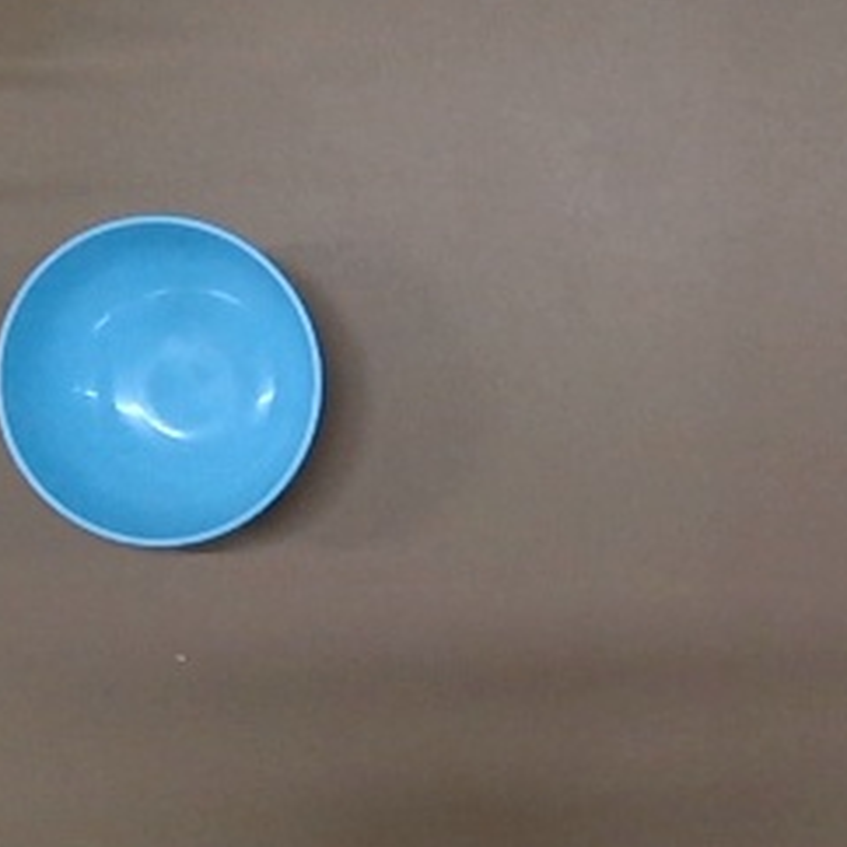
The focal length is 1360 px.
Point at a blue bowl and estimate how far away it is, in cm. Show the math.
Pixel: (159, 376)
Edges: (157, 218), (157, 544)
Span in the image = 544 - 218 = 326 px
Real span ≈ 13.5 cm
Distance = focal length * real span / span in the image = 1360 * 13.5 / 326 = 56.3 cm
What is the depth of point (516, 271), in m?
0.591
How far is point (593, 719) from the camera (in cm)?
59.5
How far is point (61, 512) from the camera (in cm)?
59.8
